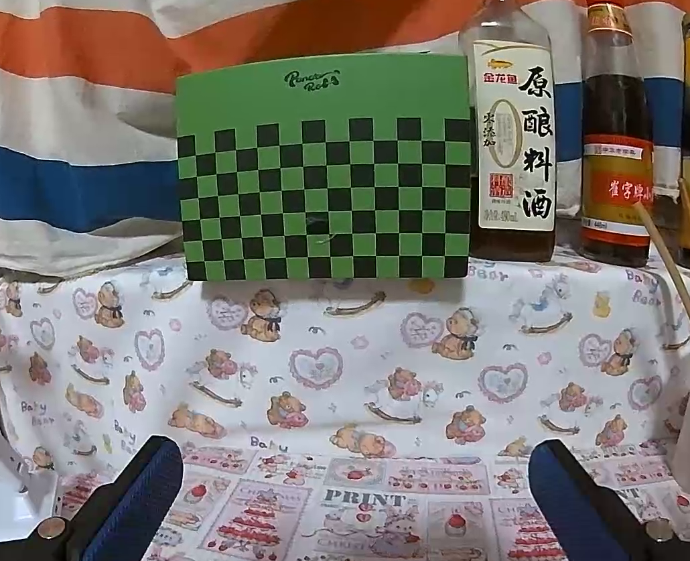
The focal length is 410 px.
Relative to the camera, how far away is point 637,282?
0.244 m

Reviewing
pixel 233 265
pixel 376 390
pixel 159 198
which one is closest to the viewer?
pixel 233 265

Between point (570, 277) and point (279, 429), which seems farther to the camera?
point (279, 429)

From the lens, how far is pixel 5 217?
261mm

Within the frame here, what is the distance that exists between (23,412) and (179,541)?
241mm

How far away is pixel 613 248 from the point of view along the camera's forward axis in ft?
0.896

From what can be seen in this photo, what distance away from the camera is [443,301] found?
0.262m

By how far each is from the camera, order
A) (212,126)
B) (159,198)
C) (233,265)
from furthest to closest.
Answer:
(159,198) > (233,265) > (212,126)

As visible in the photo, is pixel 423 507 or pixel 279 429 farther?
pixel 279 429

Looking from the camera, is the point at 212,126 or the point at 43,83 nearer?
the point at 212,126

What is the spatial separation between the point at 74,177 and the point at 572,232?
1.411ft

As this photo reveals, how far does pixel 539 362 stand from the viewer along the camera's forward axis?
0.871 feet

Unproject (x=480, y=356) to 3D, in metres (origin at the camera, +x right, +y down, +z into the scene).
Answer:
(0.093, 0.051, 0.269)

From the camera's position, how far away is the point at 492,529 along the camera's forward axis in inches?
8.11

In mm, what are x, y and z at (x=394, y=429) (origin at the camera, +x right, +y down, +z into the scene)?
(37, 109, 287)

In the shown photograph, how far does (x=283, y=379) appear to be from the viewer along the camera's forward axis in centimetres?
28.2

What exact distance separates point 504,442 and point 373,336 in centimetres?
13.5

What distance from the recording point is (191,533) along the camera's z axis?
20.6cm

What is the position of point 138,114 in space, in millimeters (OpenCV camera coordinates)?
(-168, -140, 288)

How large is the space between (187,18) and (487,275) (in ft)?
1.024

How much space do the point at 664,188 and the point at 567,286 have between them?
0.168 metres

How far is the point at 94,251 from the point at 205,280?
138 mm

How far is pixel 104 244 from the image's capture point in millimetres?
311
